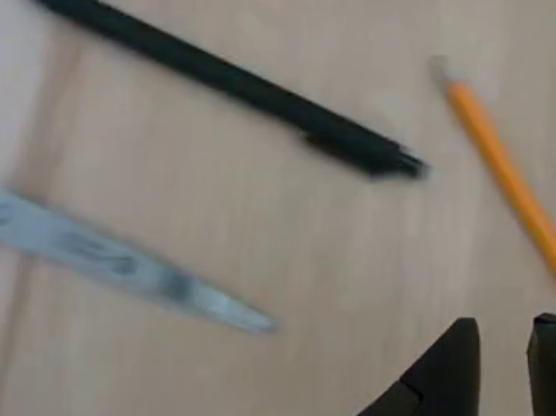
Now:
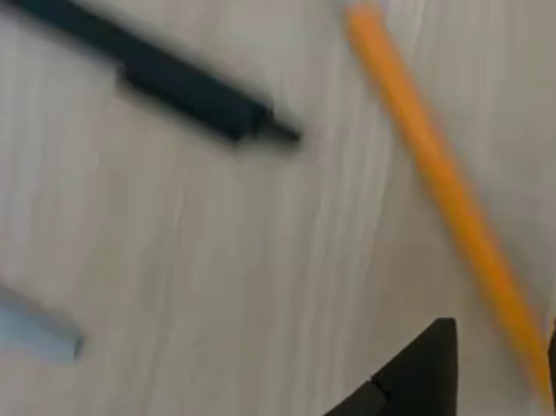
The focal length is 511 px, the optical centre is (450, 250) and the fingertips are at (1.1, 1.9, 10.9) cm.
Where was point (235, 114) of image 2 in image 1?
[377, 154]
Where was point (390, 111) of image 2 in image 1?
[479, 149]
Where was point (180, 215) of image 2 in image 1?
[336, 227]
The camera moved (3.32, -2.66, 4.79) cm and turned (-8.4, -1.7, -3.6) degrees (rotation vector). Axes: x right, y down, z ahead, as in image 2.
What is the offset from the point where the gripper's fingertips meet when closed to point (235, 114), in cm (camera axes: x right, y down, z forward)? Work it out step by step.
In image 1: (377, 154)
Lens distortion: small
Without the rotation = (377, 154) rotated by (8.4, 1.7, 3.6) degrees = (399, 70)
Shift in x = 399 - 235 = 164 px
Pixels from centre = 399 - 450 = -51 px
Depth = (focal length * move right - pixels from centre * move ahead) / shift = (511 * 3.32 - (-51) * 4.79) / 164 = (1696.52 - (-244.29)) / 164 = 1940.81 / 164 = 11.8 cm
Right of the camera = (x - centre x) * depth / focal length = (235 - 450) * 11.8 / 511 = -5.0 cm
Down from the camera = (y - centre y) * depth / focal length = (114 - 250) * 11.8 / 511 = -3.1 cm
Offset = (right, down, depth) - fingertips = (-5.0, -3.1, 11.8) - (1.1, 1.9, 10.9) = (-6.1, -5.0, 0.9) cm
Between the fingers? no
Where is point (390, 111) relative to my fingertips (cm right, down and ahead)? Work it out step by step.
In image 1: (479, 149)
Lens distortion: small
Without the rotation = (479, 149) rotated by (8.4, 1.7, 3.6) degrees = (505, 71)
Shift in x = 505 - 390 = 115 px
Pixels from centre = 505 - 450 = 55 px
Depth = (focal length * move right - pixels from centre * move ahead) / shift = (511 * 3.32 - 55 * 4.79) / 115 = (1696.52 - 263.45) / 115 = 1433.07 / 115 = 12.5 cm
Right of the camera = (x - centre x) * depth / focal length = (390 - 450) * 12.5 / 511 = -1.5 cm
Down from the camera = (y - centre y) * depth / focal length = (111 - 250) * 12.5 / 511 = -3.4 cm
Offset = (right, down, depth) - fingertips = (-1.5, -3.4, 12.5) - (1.1, 1.9, 10.9) = (-2.6, -5.3, 1.6) cm
Between the fingers? no
